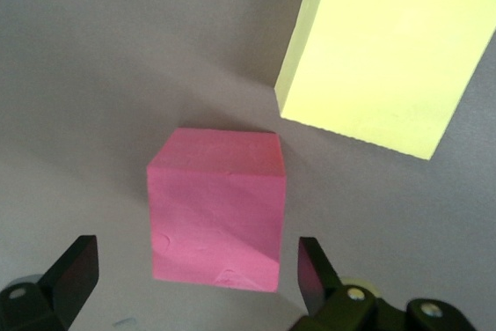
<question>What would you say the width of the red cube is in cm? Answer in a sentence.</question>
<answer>A grasp on the red cube requires a jaw opening of about 5.8 cm.</answer>
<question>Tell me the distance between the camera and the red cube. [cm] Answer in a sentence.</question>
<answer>From the viewpoint of this photo, the red cube is 14.7 cm away.</answer>
